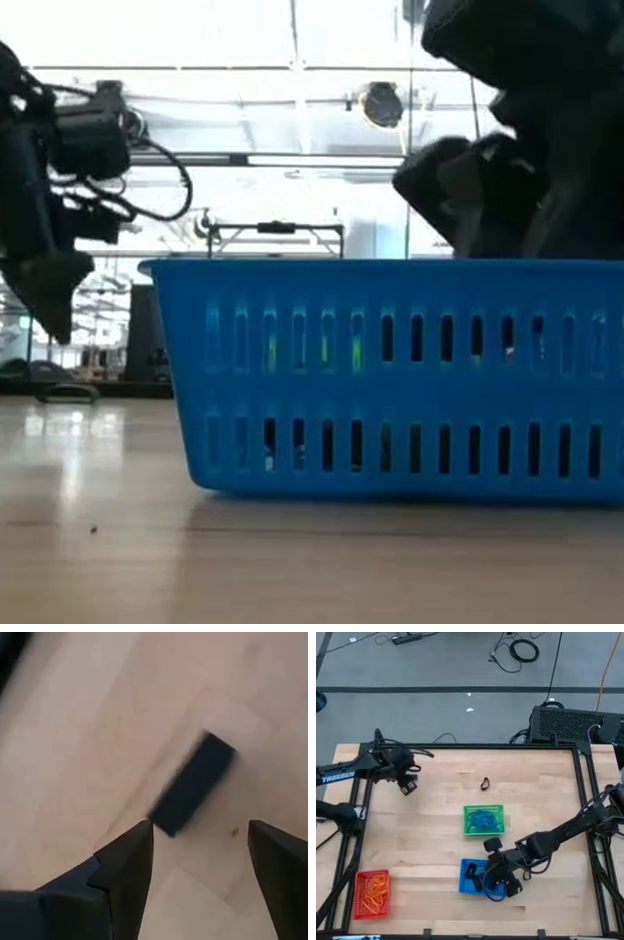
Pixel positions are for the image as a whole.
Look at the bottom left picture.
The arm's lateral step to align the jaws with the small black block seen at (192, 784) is 2 millimetres left.
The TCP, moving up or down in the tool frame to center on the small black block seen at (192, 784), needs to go 8 millimetres up.
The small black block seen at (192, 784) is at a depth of 145 millimetres.
